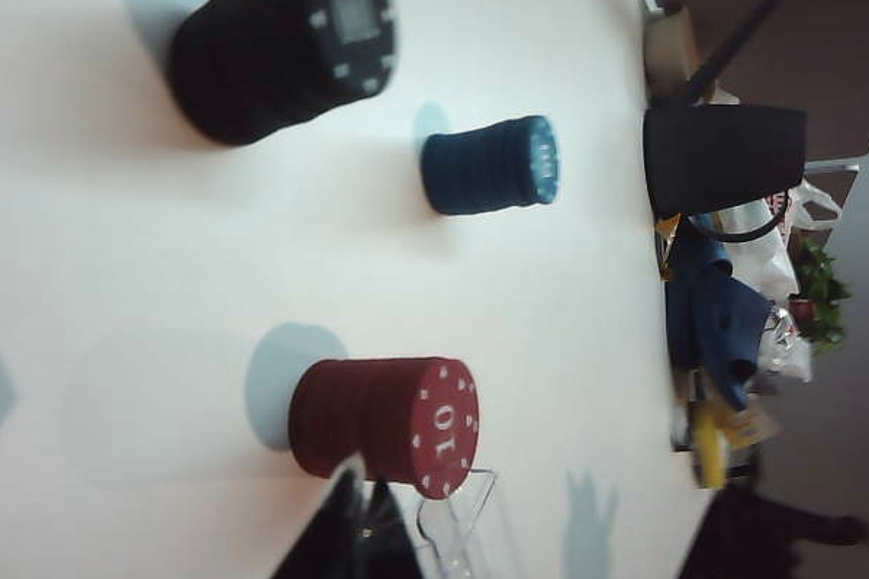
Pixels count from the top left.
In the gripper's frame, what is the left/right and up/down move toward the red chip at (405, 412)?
The gripper should go 0.003 meters right and 0.057 meters down.
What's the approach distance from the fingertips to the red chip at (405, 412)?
0.077 meters or so.
